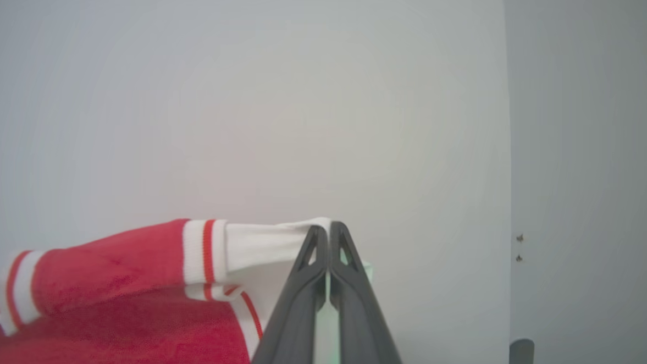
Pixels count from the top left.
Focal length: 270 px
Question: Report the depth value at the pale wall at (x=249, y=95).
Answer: ~33 centimeters

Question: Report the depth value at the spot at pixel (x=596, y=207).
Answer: ~36 centimeters

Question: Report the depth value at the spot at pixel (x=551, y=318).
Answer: ~38 centimeters

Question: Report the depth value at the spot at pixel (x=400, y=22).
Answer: ~30 centimeters

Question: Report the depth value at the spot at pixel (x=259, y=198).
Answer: ~36 centimeters

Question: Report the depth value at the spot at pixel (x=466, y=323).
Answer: ~37 centimeters

